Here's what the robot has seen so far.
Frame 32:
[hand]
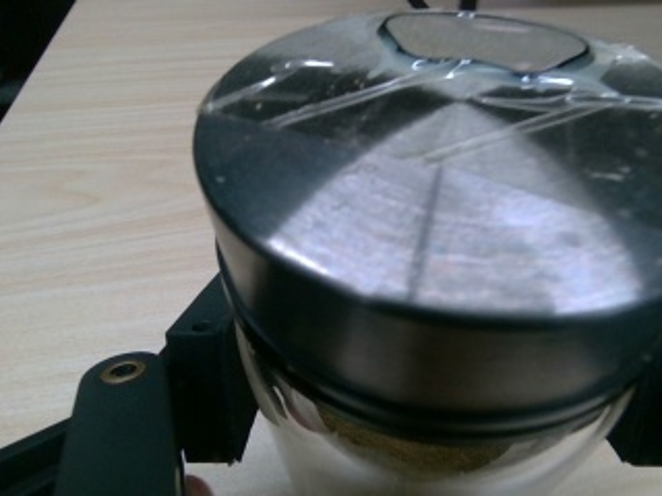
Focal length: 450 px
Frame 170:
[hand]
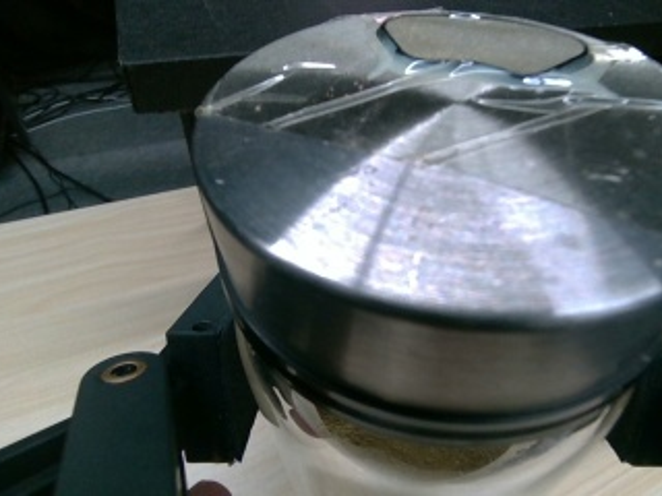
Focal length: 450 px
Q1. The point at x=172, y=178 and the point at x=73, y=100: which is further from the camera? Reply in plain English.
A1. The point at x=73, y=100 is the more distant one.

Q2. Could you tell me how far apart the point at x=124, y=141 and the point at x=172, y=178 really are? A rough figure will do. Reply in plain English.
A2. It's about 317 mm.

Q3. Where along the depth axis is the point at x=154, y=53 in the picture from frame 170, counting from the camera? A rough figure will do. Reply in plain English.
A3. 142 mm from the camera.

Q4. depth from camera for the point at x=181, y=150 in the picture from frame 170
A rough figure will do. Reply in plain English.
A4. I'd estimate 1668 mm.

